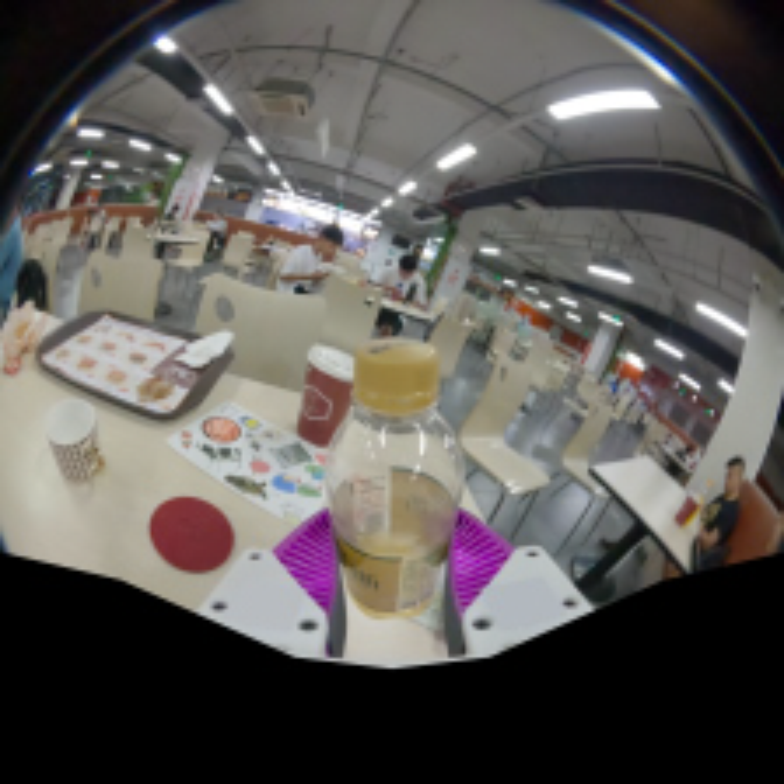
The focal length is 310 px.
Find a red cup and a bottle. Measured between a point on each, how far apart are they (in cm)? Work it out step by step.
Red cup: pixel (327, 397), depth: about 39.6 cm
Bottle: pixel (397, 474), depth: about 9.2 cm
Gap across the image: about 9.0 cm
Depth gap = 39.6 - 9.2 = 30.4 cm
Total distance = sqrt(gap across the image^2 + depth gap^2) = sqrt(9.0^2 + 30.4^2) = 31.7 cm
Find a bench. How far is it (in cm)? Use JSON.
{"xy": [211, 491], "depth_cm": 27.6}
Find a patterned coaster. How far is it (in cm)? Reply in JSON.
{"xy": [194, 533], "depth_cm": 21.9}
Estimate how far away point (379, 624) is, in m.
0.22
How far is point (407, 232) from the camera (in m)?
7.56
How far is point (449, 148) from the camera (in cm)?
385.0
